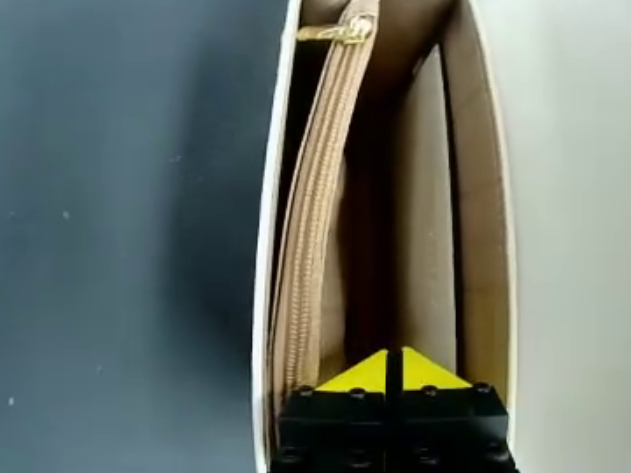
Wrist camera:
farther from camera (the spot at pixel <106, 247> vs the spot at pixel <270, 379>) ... The spot at pixel <106, 247>.
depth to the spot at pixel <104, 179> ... 0.16 m.
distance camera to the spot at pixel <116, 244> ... 0.17 m.
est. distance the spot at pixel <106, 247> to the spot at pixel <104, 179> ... 0.03 m.
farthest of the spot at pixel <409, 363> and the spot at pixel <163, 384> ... The spot at pixel <163, 384>.
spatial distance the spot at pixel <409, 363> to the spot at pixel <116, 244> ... 0.15 m.
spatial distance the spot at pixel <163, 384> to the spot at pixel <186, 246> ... 0.07 m.
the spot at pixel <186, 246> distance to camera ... 0.19 m.
